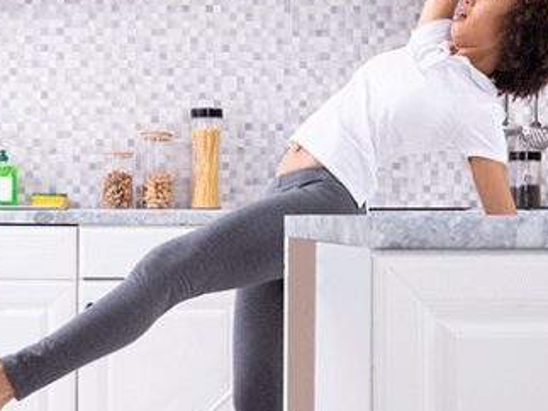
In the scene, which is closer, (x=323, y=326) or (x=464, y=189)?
(x=323, y=326)

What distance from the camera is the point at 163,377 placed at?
10.8ft

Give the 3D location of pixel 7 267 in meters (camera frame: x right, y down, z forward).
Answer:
(-0.70, 0.16, 3.25)

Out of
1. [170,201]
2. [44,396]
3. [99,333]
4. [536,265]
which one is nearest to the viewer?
[536,265]

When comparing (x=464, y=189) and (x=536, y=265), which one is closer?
(x=536, y=265)

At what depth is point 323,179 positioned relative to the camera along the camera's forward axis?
2371 mm

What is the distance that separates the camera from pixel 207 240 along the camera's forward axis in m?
2.18

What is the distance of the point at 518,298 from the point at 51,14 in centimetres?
305

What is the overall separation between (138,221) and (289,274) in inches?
69.9

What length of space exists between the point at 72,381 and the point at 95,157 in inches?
36.8

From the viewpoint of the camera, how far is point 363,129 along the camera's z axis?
2.38 meters

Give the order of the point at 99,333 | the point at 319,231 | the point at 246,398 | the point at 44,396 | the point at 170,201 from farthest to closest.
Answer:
the point at 170,201 > the point at 44,396 > the point at 246,398 > the point at 99,333 > the point at 319,231

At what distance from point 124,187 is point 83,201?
0.60ft

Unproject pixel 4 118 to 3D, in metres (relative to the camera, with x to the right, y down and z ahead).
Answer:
(-0.86, -0.28, 3.94)

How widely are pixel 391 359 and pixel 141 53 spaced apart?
2.99m

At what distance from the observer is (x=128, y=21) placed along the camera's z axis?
13.0 ft

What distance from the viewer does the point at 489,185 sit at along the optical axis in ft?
7.34

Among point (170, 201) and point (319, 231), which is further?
point (170, 201)

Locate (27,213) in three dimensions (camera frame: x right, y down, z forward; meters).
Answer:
(-0.65, 0.02, 3.26)

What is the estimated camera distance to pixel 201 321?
3305mm

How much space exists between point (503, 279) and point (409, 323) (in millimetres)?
96

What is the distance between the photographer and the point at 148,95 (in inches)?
157

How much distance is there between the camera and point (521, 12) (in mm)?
2278
